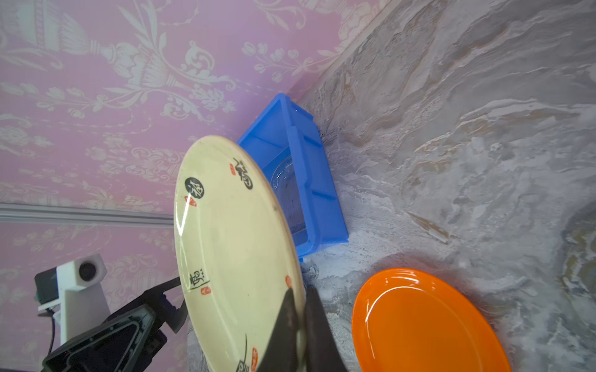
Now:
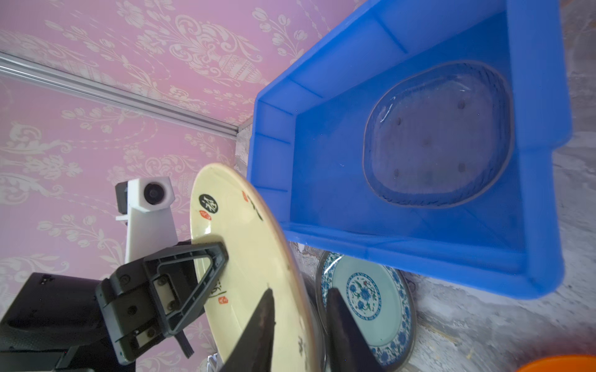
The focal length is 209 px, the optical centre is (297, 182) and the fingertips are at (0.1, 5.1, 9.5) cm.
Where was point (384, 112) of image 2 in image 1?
[277, 180]
